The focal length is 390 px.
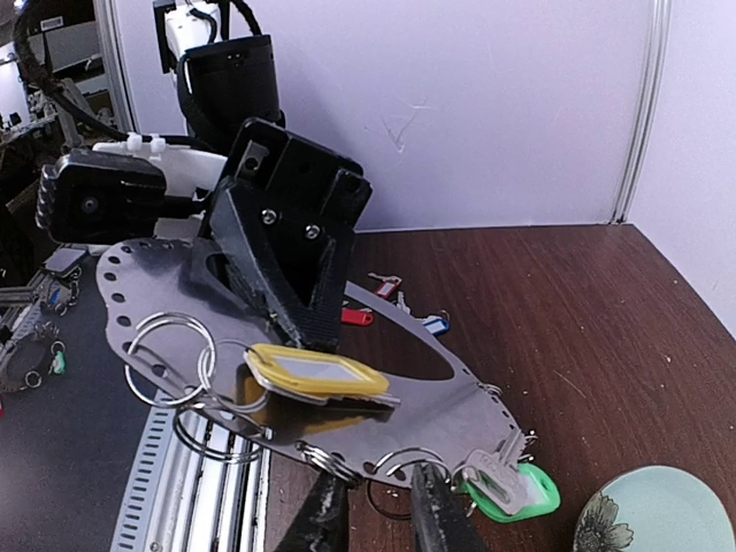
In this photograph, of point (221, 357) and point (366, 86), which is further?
point (366, 86)

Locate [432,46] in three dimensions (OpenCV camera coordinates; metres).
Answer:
(0.101, -0.380, 0.576)

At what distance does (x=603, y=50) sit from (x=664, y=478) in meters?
0.701

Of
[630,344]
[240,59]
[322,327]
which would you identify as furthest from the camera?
[630,344]

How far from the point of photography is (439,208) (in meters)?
0.759

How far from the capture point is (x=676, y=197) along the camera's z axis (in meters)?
0.581

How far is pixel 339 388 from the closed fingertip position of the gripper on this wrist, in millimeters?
28

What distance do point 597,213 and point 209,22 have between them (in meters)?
0.821

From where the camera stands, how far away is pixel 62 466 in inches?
12.65

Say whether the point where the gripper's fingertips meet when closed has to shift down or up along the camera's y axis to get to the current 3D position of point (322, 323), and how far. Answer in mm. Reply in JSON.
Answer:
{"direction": "up", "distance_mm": 38}

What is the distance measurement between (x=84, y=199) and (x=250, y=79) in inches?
4.90

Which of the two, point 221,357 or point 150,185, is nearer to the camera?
point 221,357

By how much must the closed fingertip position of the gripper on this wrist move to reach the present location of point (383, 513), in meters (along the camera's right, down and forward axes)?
(0.008, 0.167, 0.223)

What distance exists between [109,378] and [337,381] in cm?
48.9

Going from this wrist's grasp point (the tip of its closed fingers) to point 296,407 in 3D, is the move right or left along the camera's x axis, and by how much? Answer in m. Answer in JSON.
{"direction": "left", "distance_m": 0.022}

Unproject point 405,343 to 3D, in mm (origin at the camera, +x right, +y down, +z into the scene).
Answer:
(41, 88, 488)

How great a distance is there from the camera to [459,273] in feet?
1.969

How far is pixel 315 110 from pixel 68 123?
0.955m

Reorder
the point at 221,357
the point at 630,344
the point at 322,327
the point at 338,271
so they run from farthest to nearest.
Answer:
the point at 630,344 → the point at 338,271 → the point at 322,327 → the point at 221,357

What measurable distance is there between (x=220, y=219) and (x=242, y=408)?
0.291 feet

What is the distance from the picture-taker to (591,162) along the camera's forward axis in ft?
2.311

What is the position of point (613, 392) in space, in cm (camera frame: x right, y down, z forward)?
(29.4, 14.6, 40.0)

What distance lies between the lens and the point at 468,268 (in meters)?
0.609

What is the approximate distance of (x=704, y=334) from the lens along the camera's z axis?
17.88 inches

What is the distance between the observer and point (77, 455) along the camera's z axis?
335 millimetres

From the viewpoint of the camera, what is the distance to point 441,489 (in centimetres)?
7.7
